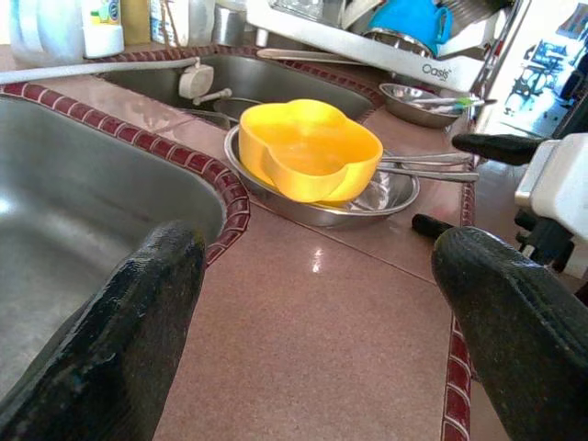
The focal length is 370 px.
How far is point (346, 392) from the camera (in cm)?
17.5
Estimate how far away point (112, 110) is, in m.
0.369
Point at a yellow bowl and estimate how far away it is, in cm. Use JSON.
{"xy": [300, 146], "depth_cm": 32.5}
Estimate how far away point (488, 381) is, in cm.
7.7
